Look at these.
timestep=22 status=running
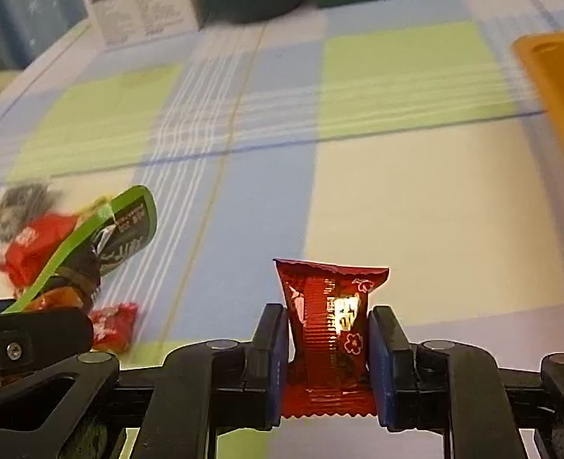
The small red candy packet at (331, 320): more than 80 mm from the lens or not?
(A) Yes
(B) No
A
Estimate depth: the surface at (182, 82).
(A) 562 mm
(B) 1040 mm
A
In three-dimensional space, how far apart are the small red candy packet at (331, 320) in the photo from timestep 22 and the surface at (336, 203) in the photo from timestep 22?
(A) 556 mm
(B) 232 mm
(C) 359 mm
B
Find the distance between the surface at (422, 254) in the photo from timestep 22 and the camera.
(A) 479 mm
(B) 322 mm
B
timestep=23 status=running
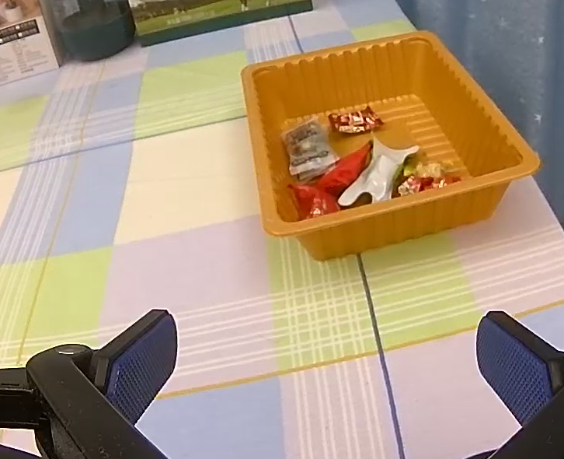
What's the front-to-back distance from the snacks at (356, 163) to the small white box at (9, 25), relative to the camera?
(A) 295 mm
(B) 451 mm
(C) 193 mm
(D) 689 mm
A
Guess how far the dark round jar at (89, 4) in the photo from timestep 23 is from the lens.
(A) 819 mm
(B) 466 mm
A
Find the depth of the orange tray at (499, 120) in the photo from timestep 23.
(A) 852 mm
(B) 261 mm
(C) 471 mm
C
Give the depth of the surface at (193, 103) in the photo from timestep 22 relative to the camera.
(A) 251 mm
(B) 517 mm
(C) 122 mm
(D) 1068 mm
B
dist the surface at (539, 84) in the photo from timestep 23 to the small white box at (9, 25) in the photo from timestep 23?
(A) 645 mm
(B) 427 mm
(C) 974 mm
C
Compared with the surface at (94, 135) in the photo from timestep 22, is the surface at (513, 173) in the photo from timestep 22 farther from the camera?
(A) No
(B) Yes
A
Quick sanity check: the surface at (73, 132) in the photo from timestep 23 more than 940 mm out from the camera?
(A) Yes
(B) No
B
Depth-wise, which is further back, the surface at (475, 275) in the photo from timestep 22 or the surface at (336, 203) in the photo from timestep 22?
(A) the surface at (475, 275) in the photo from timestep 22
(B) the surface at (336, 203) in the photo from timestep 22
B
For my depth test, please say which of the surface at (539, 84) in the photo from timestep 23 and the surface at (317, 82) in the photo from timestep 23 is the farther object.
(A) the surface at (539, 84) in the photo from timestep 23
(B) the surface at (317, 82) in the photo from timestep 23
A
